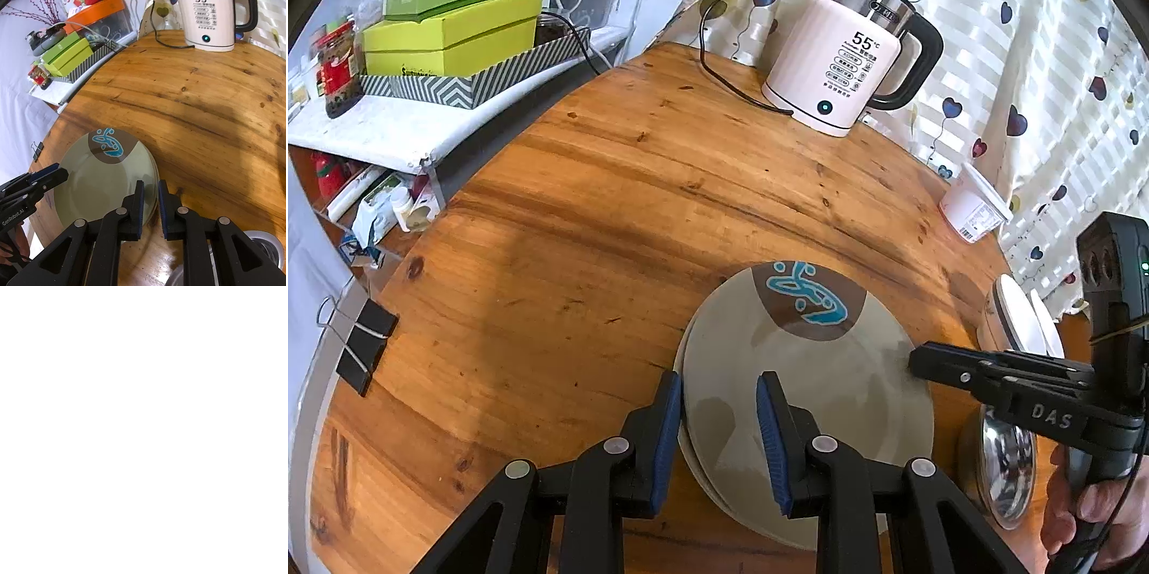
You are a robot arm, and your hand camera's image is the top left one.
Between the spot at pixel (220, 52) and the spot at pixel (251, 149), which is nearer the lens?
the spot at pixel (251, 149)
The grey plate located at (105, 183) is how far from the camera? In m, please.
0.144 meters
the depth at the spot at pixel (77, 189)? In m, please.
0.150 meters
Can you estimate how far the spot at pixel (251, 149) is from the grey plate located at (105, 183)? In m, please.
0.187 meters
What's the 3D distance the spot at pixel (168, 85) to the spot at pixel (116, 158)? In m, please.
0.160 meters
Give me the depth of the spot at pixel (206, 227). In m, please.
0.059 meters
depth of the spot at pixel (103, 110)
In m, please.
0.247 meters
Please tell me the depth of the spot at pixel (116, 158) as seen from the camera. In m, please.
0.153 meters
